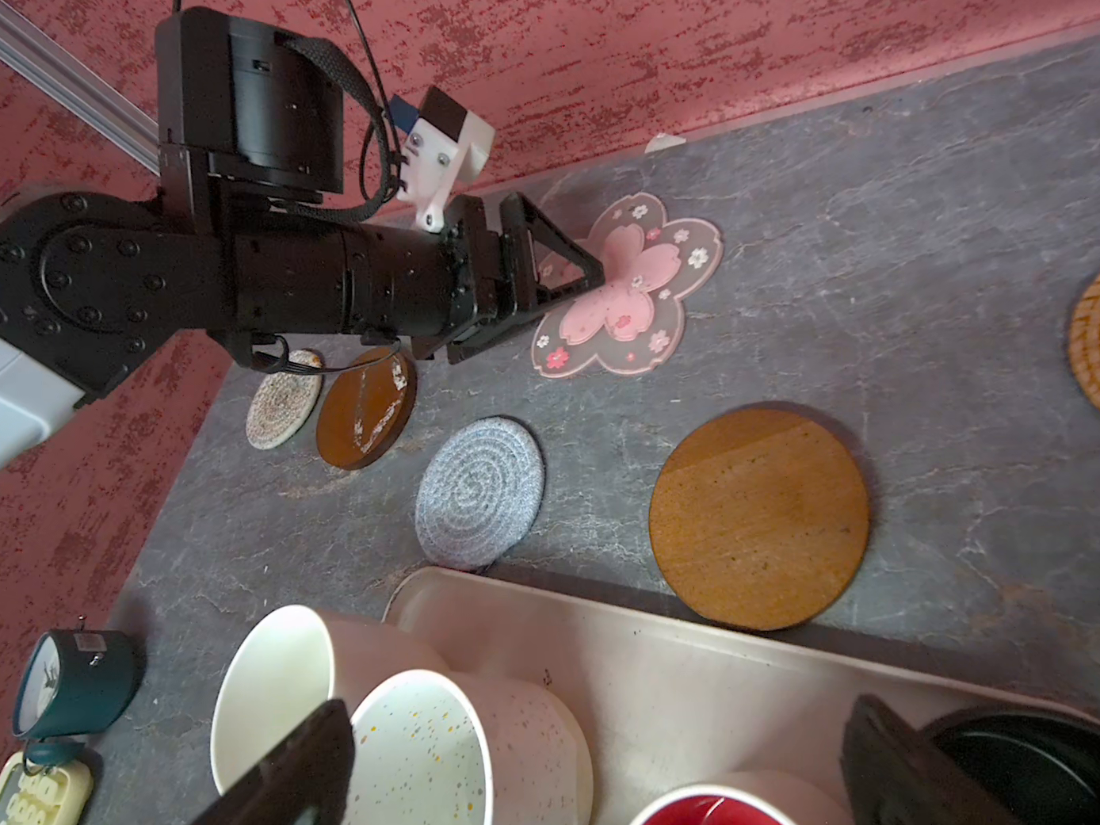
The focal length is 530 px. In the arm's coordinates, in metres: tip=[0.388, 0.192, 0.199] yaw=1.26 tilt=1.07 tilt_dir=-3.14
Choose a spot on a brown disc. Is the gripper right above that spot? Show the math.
Brown disc: at (759, 520)
Going straight down, the gripper lands at: (790, 753)
Gap right in the picture ~ 0.003 m
Gap up in the picture ~ 0.096 m
Picture right, in the arm's axes = (cos(yaw), sin(yaw)) = (cos(1.26), sin(1.26)) = (0.306, 0.952)
Picture up, in the arm's axes = (-sin(yaw), cos(yaw)) = (-0.952, 0.306)
Move = gap right * picture right + gap up * picture up = 0.003 * (0.306, 0.952) + 0.096 * (-0.952, 0.306) = (-0.090, 0.032) m
Target = tip + move = (0.388, 0.192) + (-0.090, 0.032) = (0.298, 0.224) m
Distance to move = sqrt((-0.090)**2 + 0.032**2) = 0.096 m
Lined up (within 0.02 m)? 0.096 >= 0.02, so no
